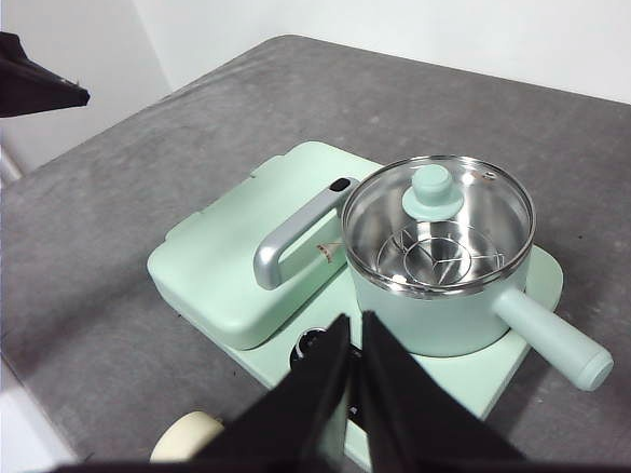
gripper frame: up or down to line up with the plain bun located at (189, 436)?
down
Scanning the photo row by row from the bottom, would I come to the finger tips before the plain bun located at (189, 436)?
no
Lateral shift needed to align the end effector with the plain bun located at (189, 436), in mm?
left: 136 mm
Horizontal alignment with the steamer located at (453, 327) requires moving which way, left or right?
right
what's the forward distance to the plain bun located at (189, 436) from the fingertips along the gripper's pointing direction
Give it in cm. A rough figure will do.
about 20 cm
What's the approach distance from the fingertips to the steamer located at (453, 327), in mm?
about 212 mm
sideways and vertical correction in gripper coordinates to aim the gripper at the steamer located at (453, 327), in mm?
right: 76 mm and down: 146 mm
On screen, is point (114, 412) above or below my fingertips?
below
